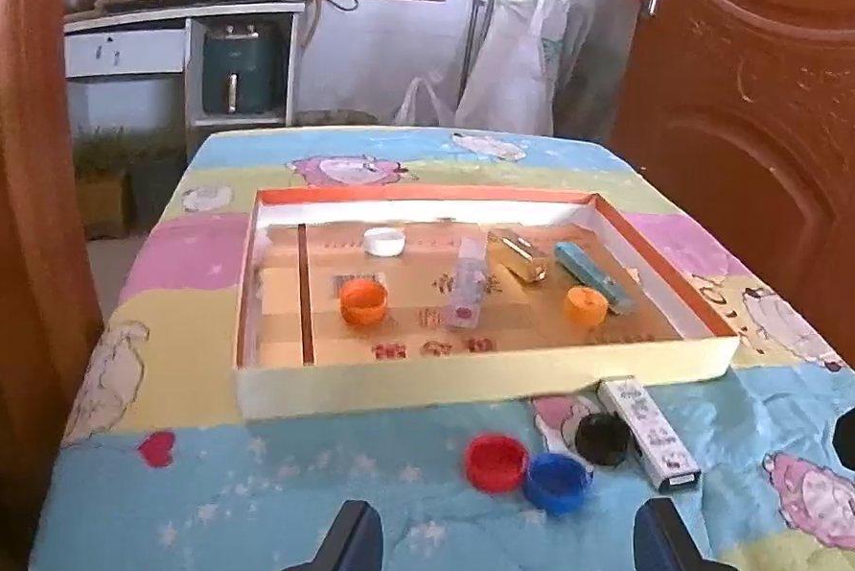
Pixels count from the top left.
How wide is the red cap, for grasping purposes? approximately 2.9 centimetres
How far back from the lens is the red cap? approximately 27.8 centimetres
